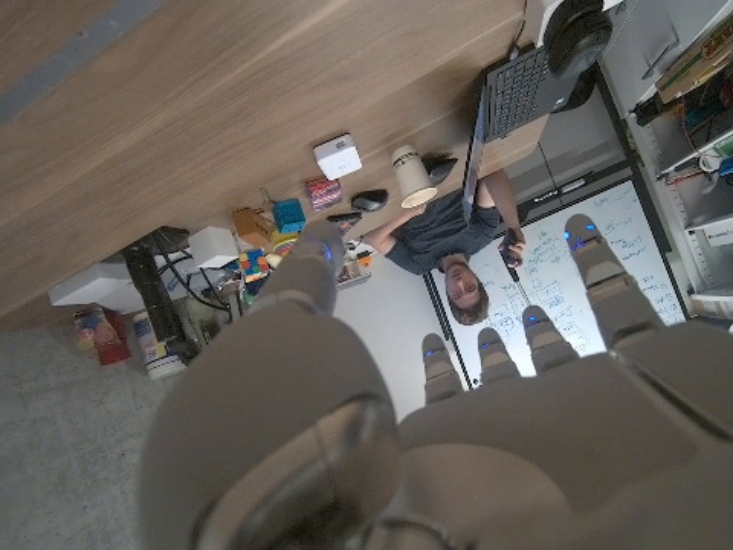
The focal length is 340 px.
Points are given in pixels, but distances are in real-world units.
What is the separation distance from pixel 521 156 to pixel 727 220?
115.9 centimetres

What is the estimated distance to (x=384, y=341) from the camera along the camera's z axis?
2374 mm

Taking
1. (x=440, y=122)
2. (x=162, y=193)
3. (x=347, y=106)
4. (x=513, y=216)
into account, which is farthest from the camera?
(x=513, y=216)

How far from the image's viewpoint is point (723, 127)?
143.8 cm

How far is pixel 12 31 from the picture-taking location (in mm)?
301

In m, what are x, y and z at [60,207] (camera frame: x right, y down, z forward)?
(-0.400, -0.081, 0.513)

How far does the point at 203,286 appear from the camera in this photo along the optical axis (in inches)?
41.98

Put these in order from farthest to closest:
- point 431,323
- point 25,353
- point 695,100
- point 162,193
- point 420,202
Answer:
point 431,323 → point 695,100 → point 25,353 → point 420,202 → point 162,193

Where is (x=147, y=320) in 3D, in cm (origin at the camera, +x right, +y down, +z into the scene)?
(-72.7, 14.4, 124.6)

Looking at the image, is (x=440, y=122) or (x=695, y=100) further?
(x=695, y=100)

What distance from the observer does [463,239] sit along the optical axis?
5.114ft

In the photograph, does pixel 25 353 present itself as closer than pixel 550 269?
Yes

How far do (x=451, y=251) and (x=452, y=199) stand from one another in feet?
0.887

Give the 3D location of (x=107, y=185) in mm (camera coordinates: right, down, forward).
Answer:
(-337, -107, 505)

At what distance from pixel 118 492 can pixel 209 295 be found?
1.842 ft

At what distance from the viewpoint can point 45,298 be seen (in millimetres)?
834

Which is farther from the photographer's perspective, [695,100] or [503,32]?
[695,100]

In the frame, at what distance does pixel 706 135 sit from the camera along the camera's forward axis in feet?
5.006

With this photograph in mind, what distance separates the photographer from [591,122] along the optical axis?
6.143 feet

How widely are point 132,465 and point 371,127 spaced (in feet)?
3.772

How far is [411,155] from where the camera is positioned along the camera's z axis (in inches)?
30.18

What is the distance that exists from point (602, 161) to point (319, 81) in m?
2.036

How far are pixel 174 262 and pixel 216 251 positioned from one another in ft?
0.482
